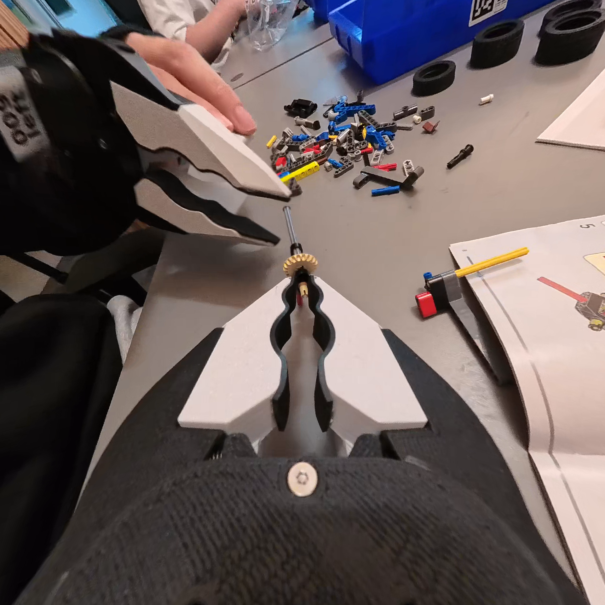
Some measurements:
From the camera's viewpoint, the farther of point (583, 236) and point (601, 430) is point (583, 236).
distance from point (55, 60) to point (59, 25) is roughly 4.801 meters
Point (148, 133) lies at a distance from point (52, 157) of about 0.095 meters.
